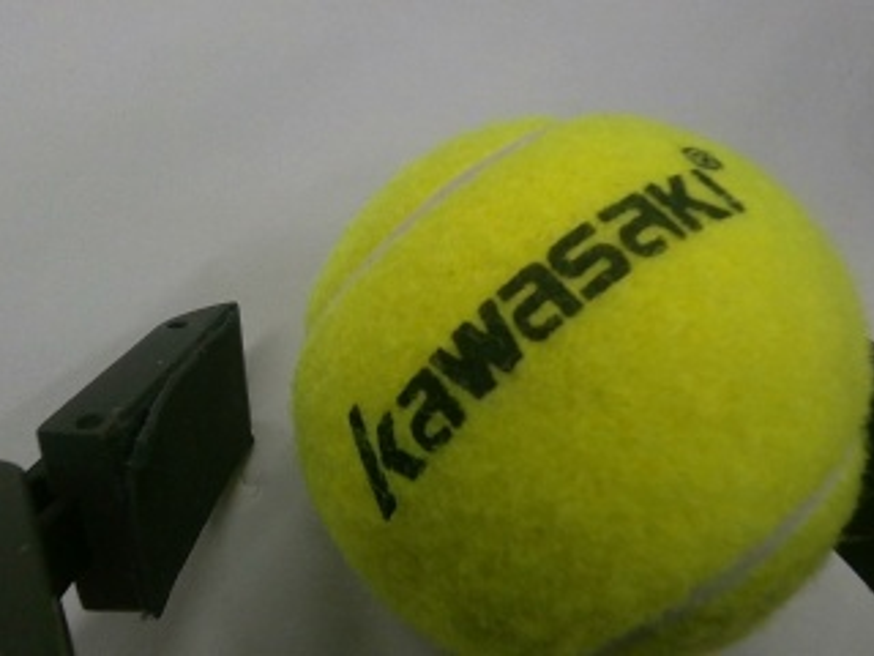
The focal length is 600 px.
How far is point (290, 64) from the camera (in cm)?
13.8
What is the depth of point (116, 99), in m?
0.12
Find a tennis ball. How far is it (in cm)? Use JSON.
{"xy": [585, 375], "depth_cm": 4.1}
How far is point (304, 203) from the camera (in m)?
0.12
